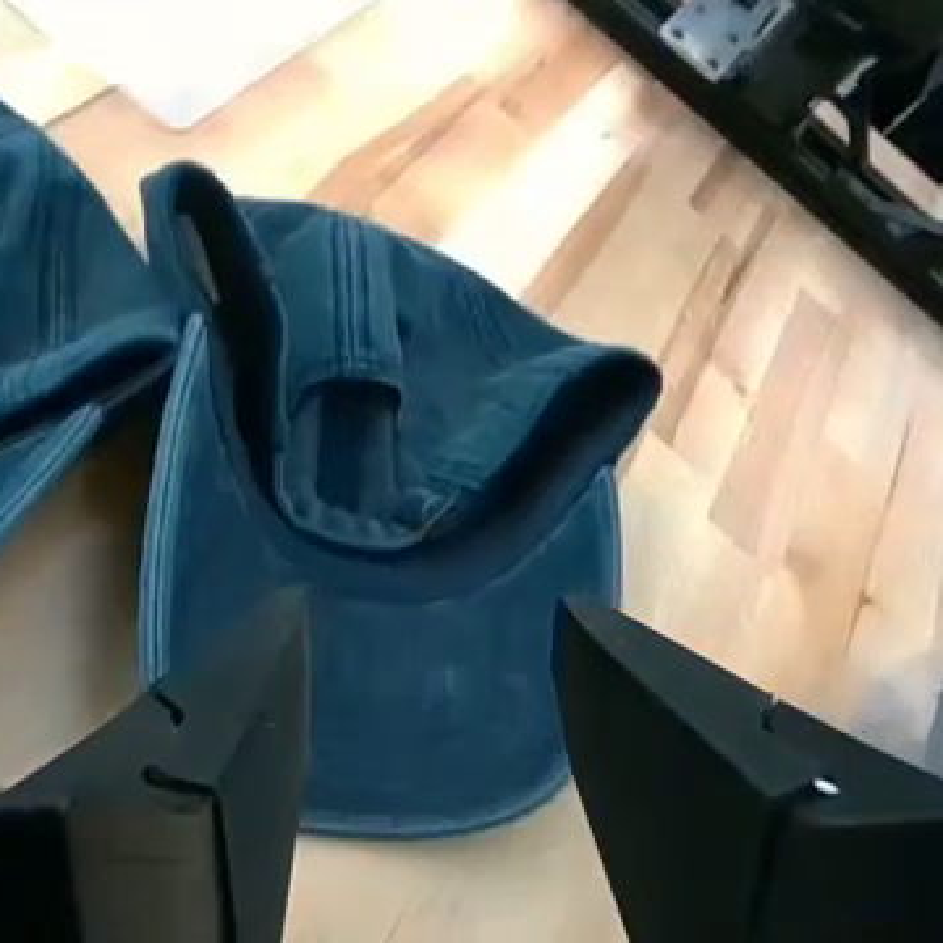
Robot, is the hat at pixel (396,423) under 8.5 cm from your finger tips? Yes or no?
no
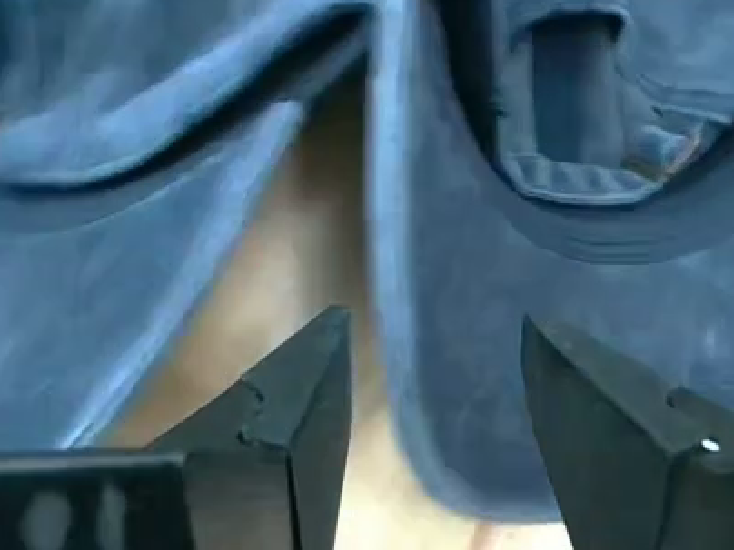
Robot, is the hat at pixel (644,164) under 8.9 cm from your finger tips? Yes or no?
no
